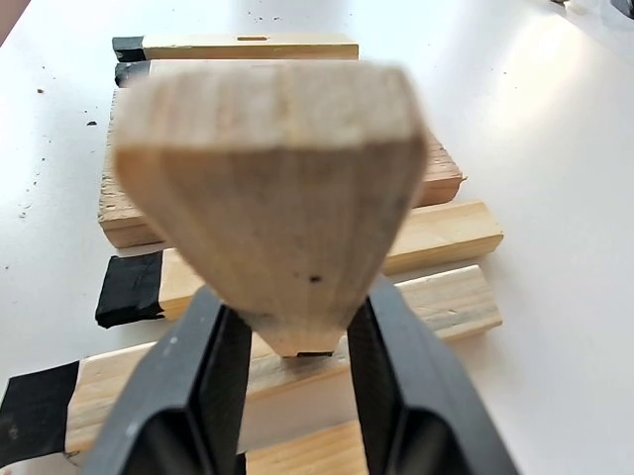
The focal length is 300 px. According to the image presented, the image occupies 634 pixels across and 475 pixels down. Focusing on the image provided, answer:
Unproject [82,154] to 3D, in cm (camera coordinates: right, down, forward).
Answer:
(-15.9, -6.9, 20.9)

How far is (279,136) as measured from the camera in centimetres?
3.2

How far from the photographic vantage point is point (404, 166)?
0.116 ft

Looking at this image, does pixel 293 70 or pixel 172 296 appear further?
pixel 172 296

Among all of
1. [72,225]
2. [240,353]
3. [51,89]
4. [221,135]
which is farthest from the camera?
[51,89]

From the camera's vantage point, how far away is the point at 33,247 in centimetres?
17.0

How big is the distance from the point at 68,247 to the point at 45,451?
109 mm

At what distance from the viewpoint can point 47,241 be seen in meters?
0.17

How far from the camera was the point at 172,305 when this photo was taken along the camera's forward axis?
141 mm

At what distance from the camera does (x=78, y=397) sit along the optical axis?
0.11 m

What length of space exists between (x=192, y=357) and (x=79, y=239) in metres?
0.16

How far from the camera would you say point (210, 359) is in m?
0.06

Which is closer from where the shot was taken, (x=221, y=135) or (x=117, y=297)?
(x=221, y=135)

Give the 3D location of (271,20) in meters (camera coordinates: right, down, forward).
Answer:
(-0.045, -0.264, 0.339)

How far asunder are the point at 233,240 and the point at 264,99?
2.1 centimetres

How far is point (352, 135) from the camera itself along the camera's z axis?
32 millimetres

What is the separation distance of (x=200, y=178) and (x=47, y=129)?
271mm

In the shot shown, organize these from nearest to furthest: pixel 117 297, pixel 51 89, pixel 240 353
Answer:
pixel 240 353
pixel 117 297
pixel 51 89

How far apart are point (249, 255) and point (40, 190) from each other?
0.723ft

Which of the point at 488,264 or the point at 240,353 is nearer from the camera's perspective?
the point at 240,353

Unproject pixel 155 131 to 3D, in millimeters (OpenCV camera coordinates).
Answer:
(-17, -13, 32)

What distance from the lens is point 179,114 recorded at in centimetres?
3.3

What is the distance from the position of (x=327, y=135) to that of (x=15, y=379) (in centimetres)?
16.0
